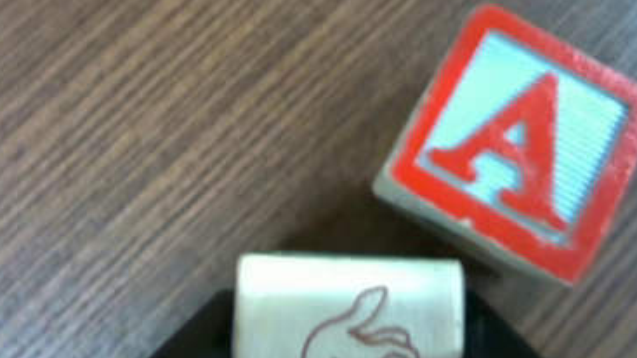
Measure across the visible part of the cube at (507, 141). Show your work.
Actual size ≈ 3.0 cm
Endpoints: (423, 94), (617, 203)
Size in the image = √((617 - 423)² + (203 - 94)²) = 223 px
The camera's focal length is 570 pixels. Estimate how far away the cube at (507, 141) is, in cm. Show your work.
Distance from the camera = focal length × actual size / size in the image = 570 × 3.0 / 223 = 7.7 cm
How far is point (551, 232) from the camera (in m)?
0.074
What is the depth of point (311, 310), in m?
0.076
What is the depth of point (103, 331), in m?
0.100
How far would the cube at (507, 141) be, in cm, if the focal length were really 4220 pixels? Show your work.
Distance from the camera = focal length × actual size / size in the image = 4220 × 3.0 / 223 = 56.8 cm
